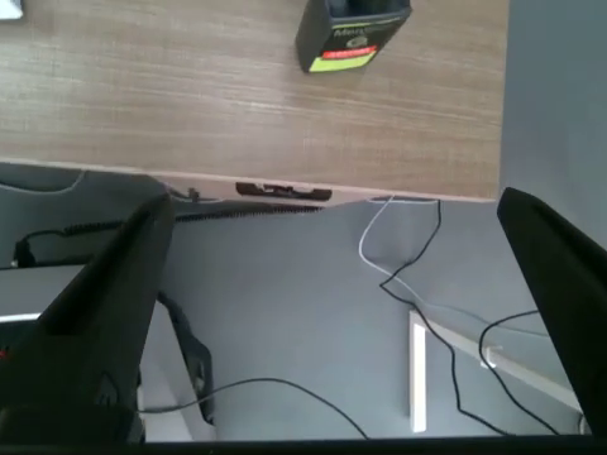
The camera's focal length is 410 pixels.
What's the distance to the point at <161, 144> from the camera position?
Approximately 34 cm.

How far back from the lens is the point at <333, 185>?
Approximately 37 cm.

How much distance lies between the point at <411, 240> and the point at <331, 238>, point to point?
Approximately 24 cm.

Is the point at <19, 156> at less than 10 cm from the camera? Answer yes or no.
No.

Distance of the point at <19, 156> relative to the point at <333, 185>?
Approximately 25 cm.

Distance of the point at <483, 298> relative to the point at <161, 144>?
Approximately 114 cm.

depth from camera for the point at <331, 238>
Approximately 115 cm.

